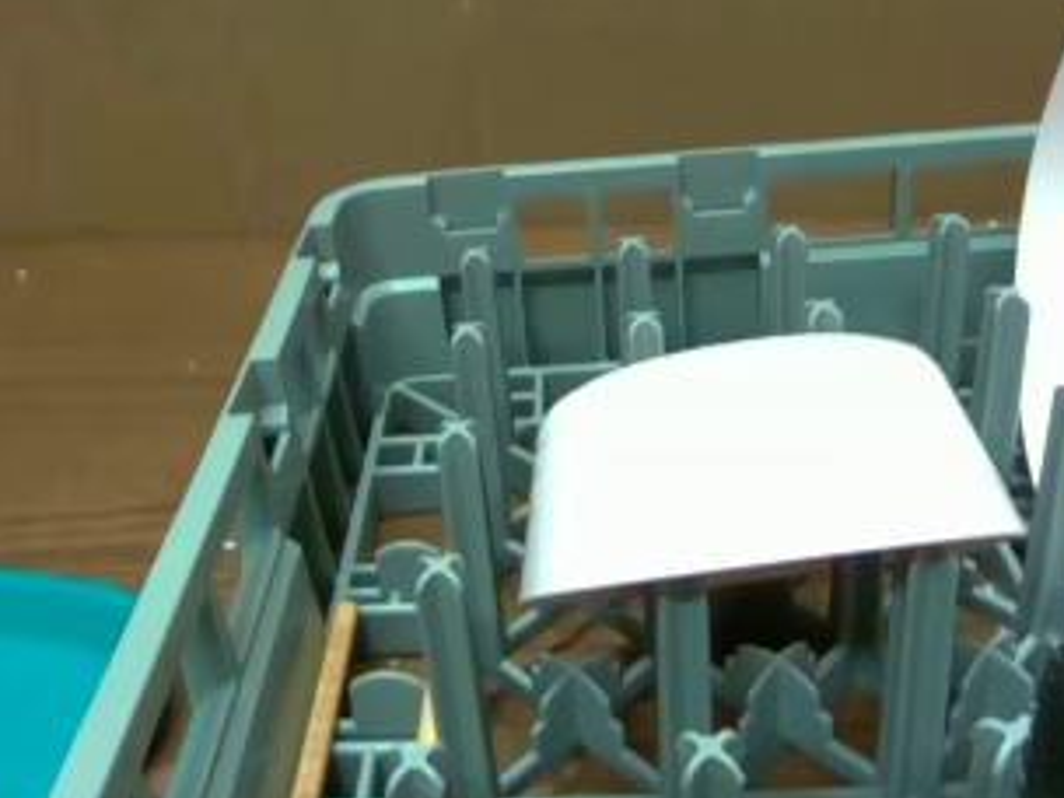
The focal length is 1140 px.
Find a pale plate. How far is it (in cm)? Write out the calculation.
Location: (757, 456)
Edge pixels: (532, 487), (969, 427)
Apparent size = sqrt((969 - 532)^2 + (487 - 427)^2) = 441 px
Real size: about 9.8 cm
Distance = focal length * real size / apparent size = 1140 * 9.8 / 441 = 25.3 cm
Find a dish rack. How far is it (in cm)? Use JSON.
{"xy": [701, 778], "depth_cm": 19.5}
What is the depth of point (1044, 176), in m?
0.352
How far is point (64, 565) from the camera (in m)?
0.412
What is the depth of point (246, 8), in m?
0.616
